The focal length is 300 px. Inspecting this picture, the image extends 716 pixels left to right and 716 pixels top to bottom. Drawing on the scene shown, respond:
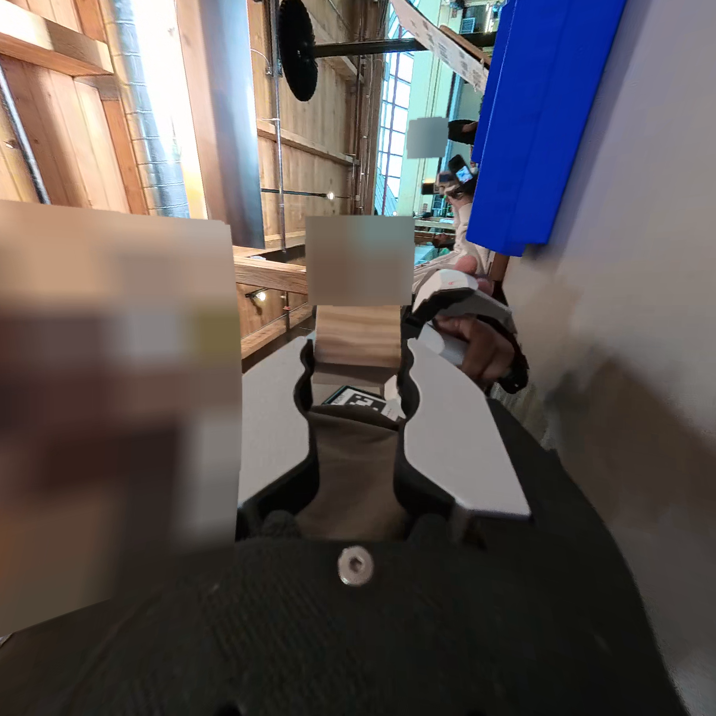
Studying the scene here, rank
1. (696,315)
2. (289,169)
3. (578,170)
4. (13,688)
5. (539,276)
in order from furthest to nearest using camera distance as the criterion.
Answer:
(289,169)
(539,276)
(578,170)
(13,688)
(696,315)

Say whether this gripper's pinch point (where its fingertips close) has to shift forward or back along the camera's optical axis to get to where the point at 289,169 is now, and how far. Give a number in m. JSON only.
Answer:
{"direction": "forward", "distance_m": 4.099}

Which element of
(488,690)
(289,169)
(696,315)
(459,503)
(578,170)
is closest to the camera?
(488,690)

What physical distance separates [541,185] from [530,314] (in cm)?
15.7

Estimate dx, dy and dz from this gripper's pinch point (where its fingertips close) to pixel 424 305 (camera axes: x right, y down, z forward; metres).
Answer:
(0.049, -0.031, 0.073)

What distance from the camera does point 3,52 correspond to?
5.308 ft

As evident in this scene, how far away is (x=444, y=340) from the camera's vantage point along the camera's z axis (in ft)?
0.832

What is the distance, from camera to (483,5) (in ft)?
14.419

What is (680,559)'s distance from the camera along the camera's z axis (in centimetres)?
11.0

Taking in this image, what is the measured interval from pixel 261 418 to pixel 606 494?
0.186m

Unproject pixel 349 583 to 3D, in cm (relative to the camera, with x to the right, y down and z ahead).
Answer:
(-0.1, 3.7, 4.9)

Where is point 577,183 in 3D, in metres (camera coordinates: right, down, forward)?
(0.237, -0.189, 0.325)

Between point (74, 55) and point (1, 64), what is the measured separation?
420 millimetres

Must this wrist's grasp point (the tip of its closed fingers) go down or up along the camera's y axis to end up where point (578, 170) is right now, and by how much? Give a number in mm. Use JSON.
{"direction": "up", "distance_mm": 199}

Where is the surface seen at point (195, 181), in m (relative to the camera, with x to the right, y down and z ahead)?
(-1.252, -1.361, 2.320)

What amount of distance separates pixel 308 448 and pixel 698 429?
5.79 inches

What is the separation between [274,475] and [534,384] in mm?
322

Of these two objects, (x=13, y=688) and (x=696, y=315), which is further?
(x=13, y=688)

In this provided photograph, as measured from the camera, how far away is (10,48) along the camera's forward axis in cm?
156.2

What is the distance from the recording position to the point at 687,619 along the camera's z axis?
10.3 centimetres

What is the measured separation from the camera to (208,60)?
2064 millimetres

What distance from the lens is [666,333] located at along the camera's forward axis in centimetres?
14.2

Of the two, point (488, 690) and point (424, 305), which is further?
point (424, 305)

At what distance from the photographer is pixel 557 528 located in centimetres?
6.0

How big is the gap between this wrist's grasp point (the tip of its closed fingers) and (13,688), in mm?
285

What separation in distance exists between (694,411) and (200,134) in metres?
3.085

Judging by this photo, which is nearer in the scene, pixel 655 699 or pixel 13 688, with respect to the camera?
pixel 655 699
